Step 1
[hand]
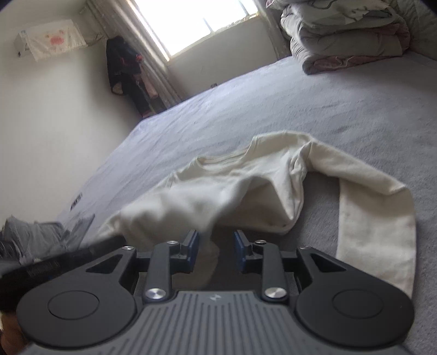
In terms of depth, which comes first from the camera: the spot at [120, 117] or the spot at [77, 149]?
The spot at [77, 149] is closest.
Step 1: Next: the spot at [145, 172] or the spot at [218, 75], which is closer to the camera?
The spot at [145, 172] is nearer the lens.
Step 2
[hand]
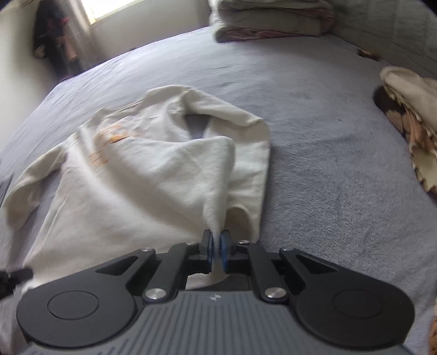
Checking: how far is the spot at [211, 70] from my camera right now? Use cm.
Close to 48.9 centimeters.
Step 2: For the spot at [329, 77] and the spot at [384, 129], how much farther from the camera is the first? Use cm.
My estimate is 12.5 centimeters.
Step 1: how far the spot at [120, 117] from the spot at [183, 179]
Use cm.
My estimate is 230.8 centimeters.
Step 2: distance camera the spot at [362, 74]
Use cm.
35.6 centimeters, roughly.
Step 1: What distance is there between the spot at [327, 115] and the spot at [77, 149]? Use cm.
About 216.0 centimeters apart.
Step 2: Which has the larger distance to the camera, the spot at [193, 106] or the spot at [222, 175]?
The spot at [193, 106], it's more distant.
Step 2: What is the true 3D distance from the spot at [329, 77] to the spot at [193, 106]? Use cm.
roughly 31.7 centimeters
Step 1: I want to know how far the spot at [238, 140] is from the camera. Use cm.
Its depth is about 50.3 centimeters.
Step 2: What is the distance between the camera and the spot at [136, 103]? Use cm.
That's 44.6 centimeters.
